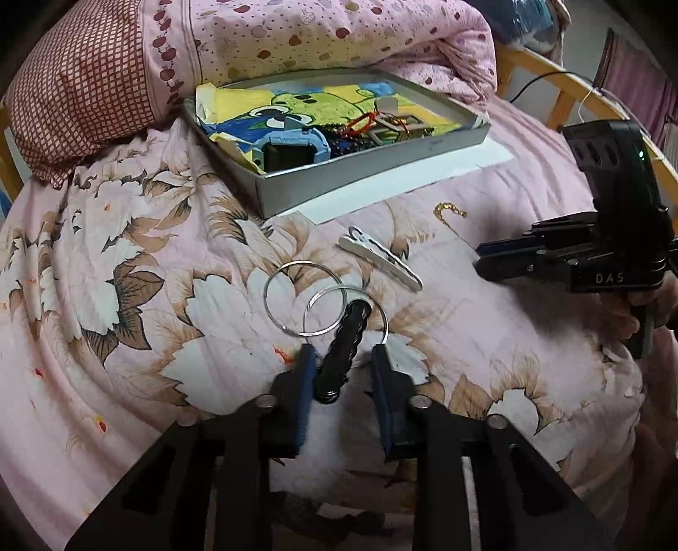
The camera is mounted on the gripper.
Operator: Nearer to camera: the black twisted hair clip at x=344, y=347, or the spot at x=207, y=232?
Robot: The black twisted hair clip at x=344, y=347 is closest.
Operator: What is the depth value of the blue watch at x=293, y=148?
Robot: 0.158 meters from the camera.
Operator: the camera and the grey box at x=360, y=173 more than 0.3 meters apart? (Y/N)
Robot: N
